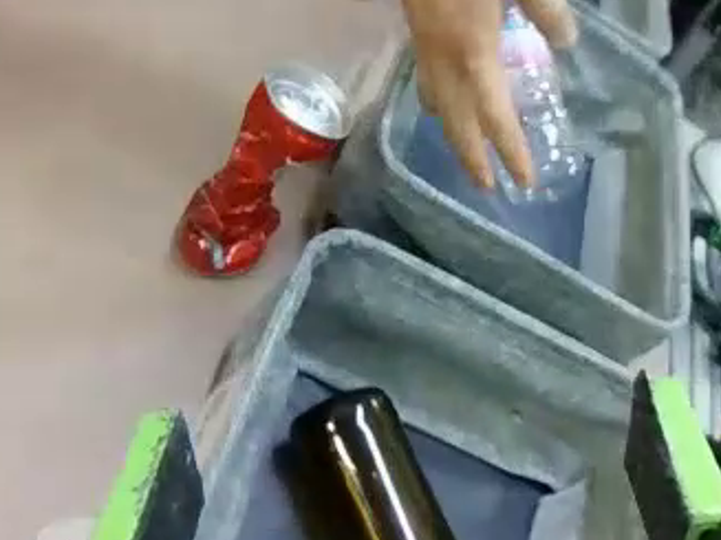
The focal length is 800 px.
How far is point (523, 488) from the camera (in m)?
0.420
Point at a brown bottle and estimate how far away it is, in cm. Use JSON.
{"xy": [362, 483], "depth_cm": 34.6}
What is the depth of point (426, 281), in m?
0.391
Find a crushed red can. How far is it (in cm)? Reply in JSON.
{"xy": [298, 111], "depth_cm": 39.1}
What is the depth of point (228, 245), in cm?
44.5
